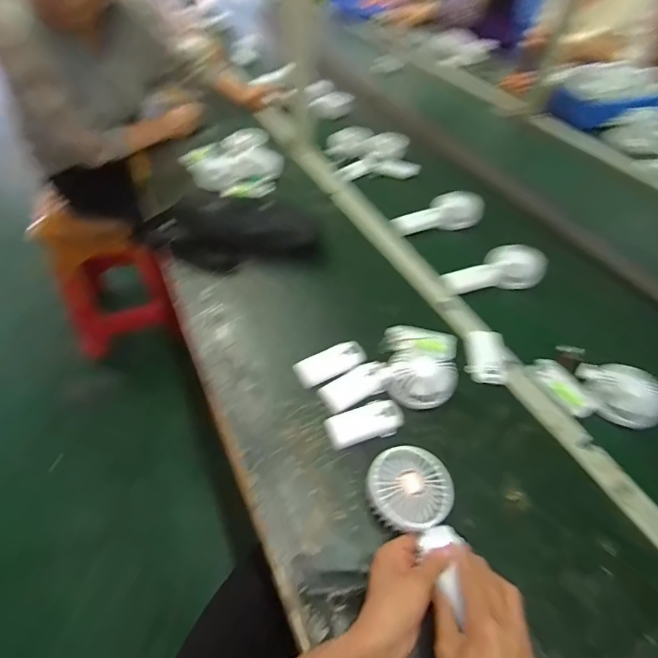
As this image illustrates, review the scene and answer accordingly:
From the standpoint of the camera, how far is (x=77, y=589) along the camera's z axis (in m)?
1.01

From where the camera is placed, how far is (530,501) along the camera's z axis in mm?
500

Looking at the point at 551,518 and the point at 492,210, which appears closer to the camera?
the point at 551,518

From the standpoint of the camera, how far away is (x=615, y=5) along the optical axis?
155.9cm

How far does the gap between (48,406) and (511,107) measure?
231.7 cm

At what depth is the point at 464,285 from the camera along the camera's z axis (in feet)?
2.36

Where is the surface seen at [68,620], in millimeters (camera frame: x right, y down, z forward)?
(-655, 734, 974)

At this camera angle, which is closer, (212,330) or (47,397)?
(212,330)

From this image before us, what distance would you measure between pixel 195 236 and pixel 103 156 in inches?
18.28

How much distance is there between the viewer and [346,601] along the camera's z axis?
397 mm

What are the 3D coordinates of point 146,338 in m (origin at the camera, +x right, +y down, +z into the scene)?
(-0.688, 0.035, 1.458)

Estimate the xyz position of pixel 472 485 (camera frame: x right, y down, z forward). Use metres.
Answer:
(0.173, 0.189, 0.467)

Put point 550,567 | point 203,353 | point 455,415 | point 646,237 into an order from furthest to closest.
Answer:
point 646,237 > point 203,353 > point 455,415 > point 550,567

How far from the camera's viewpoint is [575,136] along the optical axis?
4.180ft

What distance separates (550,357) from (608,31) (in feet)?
5.59

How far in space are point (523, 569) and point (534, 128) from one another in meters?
1.41

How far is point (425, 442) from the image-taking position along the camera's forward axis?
515 mm

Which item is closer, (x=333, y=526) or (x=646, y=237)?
(x=333, y=526)

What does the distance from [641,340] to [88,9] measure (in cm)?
116.9

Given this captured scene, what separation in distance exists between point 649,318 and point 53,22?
3.865ft

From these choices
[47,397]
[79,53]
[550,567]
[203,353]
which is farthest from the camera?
[47,397]

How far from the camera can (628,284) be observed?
21.35 inches

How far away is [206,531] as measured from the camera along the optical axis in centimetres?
107.3
